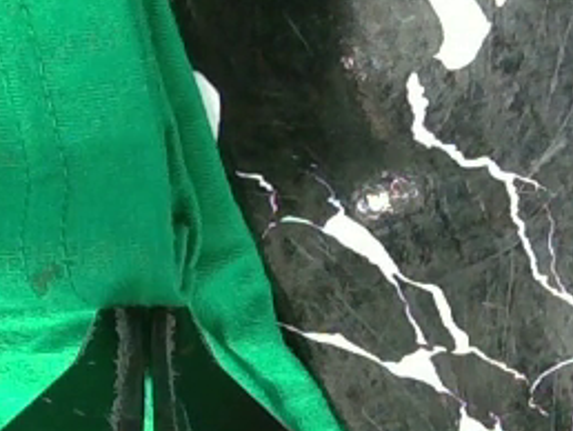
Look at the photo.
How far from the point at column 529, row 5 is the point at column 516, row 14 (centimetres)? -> 0.2 centimetres
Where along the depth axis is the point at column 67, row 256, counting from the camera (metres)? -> 0.144 metres
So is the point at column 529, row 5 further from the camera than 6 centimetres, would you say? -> Yes
